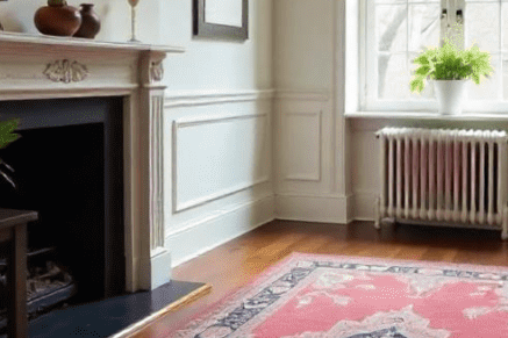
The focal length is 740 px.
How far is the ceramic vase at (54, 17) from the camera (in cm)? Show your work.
Endpoints: (33, 20), (81, 20)
Real span ≈ 17.2 cm
Apparent span = 81 - 33 = 48 px
Distance from the camera = focal length · real span / apparent span = 740 · 17.2 / 48 = 265.2 cm
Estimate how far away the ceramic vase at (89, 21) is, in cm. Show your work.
Endpoints: (91, 3), (83, 38)
Real span ≈ 13.9 cm
Apparent span = √((91 - 83)² + (38 - 3)²) = 36 px
Distance from the camera = focal length · real span / apparent span = 740 · 13.9 / 36 = 285.7 cm
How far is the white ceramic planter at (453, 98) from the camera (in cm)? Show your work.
Endpoints: (452, 79), (452, 116)
Real span ≈ 23.1 cm
Apparent span = 116 - 79 = 37 px
Distance from the camera = focal length · real span / apparent span = 740 · 23.1 / 37 = 462.0 cm
